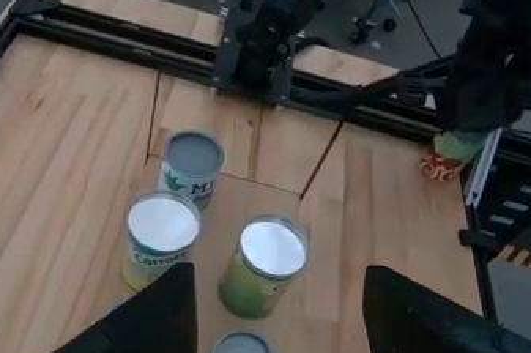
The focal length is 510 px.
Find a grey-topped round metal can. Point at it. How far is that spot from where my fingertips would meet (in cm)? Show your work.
Where the fingertips would meet: at (291, 294), depth ≈ 11.0 cm
Grey-topped round metal can: at (194, 152), depth ≈ 54.3 cm
Ahead = object depth − fingertip depth = 54.3 − 11.0 = 43.3 cm
Right of the fingertips ≈ -6.3 cm
Down from the fingertips ≈ -7.5 cm
Total distance = √(ahead² + right² + down²) = √(43.3² + (-6.3)² + (-7.5)²) = 44.4 cm
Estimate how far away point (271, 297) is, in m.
0.504
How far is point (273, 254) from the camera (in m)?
0.466
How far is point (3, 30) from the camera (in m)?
0.754
